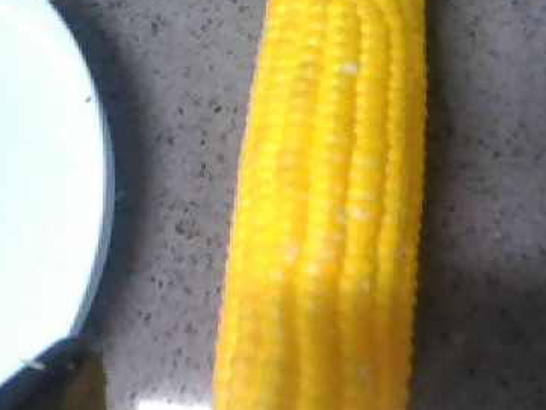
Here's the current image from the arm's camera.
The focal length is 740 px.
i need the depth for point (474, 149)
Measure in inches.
About 8.4 in

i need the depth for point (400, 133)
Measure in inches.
About 7.1 in

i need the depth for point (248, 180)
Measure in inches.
About 7.3 in

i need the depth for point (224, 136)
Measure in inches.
About 9.5 in

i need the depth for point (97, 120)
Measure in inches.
About 9.2 in

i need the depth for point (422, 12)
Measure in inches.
About 7.8 in

